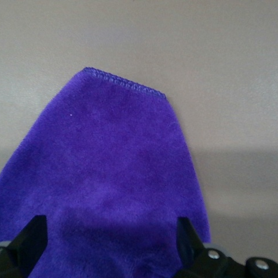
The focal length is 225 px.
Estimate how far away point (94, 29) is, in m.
0.177
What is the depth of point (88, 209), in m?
0.173
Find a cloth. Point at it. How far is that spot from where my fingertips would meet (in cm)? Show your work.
Where the fingertips would meet: pixel (113, 221), depth ≈ 16.4 cm
Cloth: pixel (98, 174), depth ≈ 17.5 cm
Forward = object depth - fingertip depth = 17.5 - 16.4 = 1.1 cm
Right of the fingertips ≈ -1.3 cm
Down from the fingertips ≈ -3.3 cm
Total distance = √(forward² + right² + down²) = √(1.1² + (-1.3)² + (-3.3)²) = 3.7 cm
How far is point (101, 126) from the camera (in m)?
0.173
